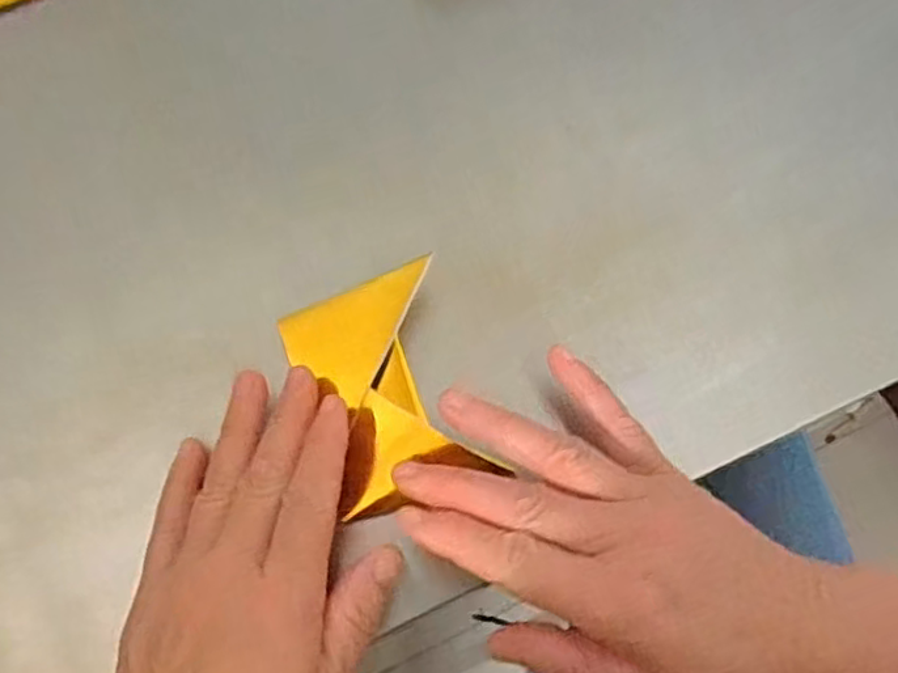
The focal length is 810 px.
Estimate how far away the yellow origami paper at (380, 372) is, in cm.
35.2
